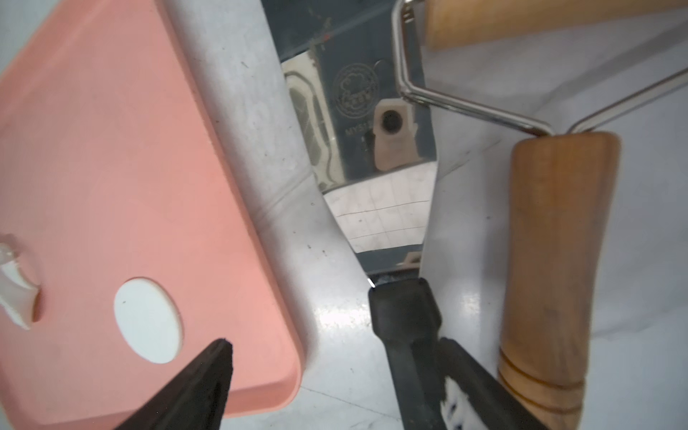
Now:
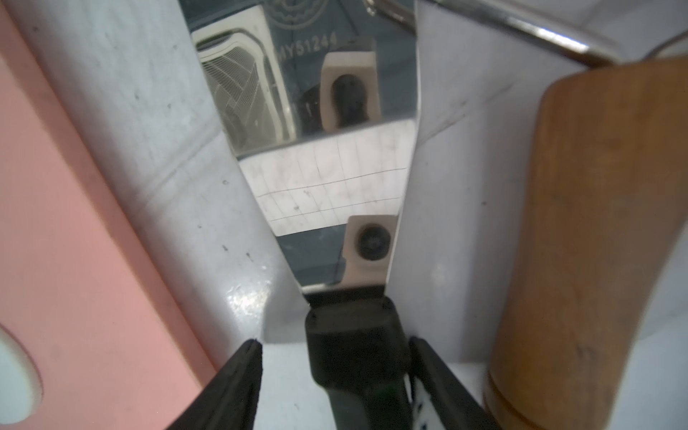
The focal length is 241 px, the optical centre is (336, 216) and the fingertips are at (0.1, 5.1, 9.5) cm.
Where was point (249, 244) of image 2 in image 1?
[324, 244]
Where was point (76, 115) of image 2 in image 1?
[231, 166]
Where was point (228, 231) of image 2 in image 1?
[311, 235]
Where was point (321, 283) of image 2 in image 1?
[377, 269]
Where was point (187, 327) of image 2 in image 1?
[282, 298]
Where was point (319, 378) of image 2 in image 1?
[377, 330]
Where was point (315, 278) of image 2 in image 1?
[372, 266]
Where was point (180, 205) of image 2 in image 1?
[283, 218]
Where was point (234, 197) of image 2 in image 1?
[317, 213]
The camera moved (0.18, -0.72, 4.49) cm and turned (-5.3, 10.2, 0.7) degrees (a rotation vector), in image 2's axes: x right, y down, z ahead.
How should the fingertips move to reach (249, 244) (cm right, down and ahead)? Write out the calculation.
In image 1: (324, 244)
Lens distortion: small
Without the rotation = (324, 244) rotated by (5.3, -10.2, -0.7) degrees = (281, 222)
Shift in x = 281 - 249 = 32 px
Pixels from centre = 281 - 336 = -55 px
Depth = (focal length × move right - pixels from centre × move ahead) / shift = (241 × 0.18 - (-55) × 4.49) / 32 = (43.38 - (-246.95)) / 32 = 290.33 / 32 = 9.1 cm
Right of the camera = (x - centre x) × depth / focal length = (249 - 336) × 9.1 / 241 = -3.3 cm
Down from the camera = (y - centre y) × depth / focal length = (244 - 216) × 9.1 / 241 = 1.1 cm
Offset = (right, down, depth) - fingertips = (-3.3, 1.1, 9.1) - (0.1, 5.1, 9.5) = (-3.4, -4.0, -0.4) cm
Between the fingers? no
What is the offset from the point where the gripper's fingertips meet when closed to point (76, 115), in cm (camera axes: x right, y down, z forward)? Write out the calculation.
In image 1: (231, 166)
Lens distortion: small
Without the rotation = (231, 166) rotated by (5.3, -10.2, -0.7) degrees = (170, 137)
Shift in x = 170 - 76 = 94 px
Pixels from centre = 170 - 336 = -166 px
Depth = (focal length × move right - pixels from centre × move ahead) / shift = (241 × 0.18 - (-166) × 4.49) / 94 = (43.38 - (-745.34)) / 94 = 788.72 / 94 = 8.4 cm
Right of the camera ≈ -9.1 cm
Down from the camera ≈ -3.3 cm
Offset = (right, down, depth) - fingertips = (-9.1, -3.3, 8.4) - (0.1, 5.1, 9.5) = (-9.2, -8.4, -1.1) cm
Between the fingers? no
